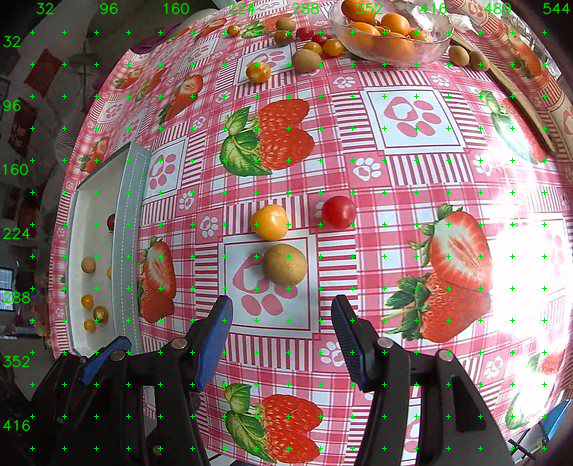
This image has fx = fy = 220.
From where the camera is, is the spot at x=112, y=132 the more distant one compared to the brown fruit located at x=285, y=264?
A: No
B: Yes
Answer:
B
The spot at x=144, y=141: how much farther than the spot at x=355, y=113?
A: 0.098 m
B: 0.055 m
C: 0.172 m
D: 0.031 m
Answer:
A
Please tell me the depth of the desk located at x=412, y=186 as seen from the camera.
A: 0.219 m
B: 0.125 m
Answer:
B
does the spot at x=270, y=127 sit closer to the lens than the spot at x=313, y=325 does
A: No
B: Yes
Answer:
A
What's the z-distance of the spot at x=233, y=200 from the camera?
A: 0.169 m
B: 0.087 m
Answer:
A
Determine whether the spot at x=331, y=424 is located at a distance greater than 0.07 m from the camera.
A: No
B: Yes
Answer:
B
